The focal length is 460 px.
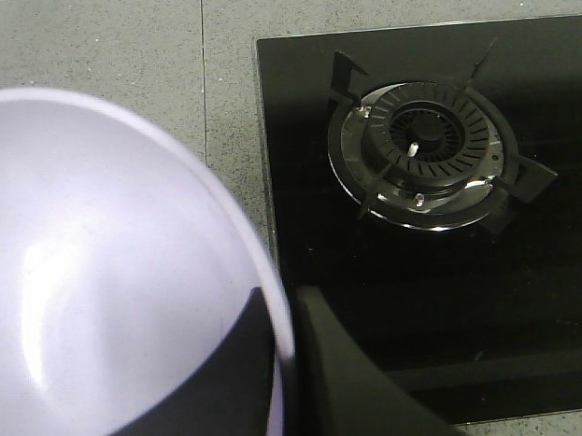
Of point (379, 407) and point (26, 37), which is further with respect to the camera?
point (26, 37)

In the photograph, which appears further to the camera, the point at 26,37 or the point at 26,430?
the point at 26,37

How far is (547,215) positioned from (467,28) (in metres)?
0.246

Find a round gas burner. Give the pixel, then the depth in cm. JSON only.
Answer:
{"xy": [428, 150], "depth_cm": 42.4}

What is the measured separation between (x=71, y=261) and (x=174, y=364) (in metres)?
0.050

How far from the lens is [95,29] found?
0.540 metres

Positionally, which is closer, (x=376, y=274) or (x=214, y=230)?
(x=214, y=230)

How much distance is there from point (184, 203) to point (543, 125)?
44.0cm

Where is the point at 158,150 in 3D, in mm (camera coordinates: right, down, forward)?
(-37, -19, 130)

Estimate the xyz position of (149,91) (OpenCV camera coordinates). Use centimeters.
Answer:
(-15.2, -13.7, 49.6)

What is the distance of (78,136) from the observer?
5.27 inches

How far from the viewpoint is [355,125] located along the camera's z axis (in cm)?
45.6

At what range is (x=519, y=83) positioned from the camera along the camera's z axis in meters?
0.492

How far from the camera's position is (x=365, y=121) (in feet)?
1.500

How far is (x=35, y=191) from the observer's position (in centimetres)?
14.9

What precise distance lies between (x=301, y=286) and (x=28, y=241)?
0.846 ft

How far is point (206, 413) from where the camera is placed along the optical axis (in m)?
0.066

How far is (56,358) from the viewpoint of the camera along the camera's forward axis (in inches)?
6.28

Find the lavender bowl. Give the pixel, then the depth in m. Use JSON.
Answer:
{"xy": [109, 276], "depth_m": 0.158}
